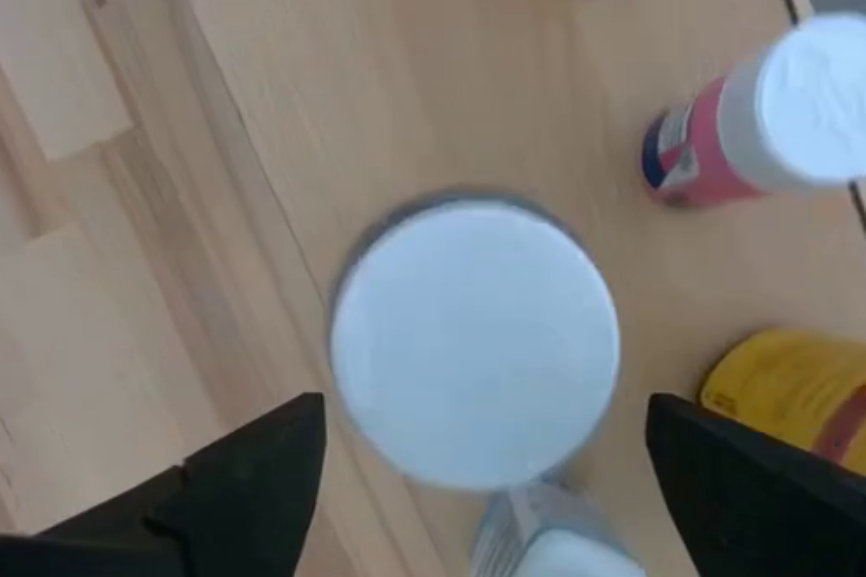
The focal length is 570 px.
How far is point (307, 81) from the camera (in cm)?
20.7
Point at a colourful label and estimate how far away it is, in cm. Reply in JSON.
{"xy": [690, 175], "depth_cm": 17.2}
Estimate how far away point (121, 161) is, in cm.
25.2
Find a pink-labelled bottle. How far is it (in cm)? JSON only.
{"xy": [795, 124], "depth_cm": 13.2}
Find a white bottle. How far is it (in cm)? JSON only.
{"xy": [558, 576], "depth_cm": 15.0}
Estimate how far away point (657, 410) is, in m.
0.104
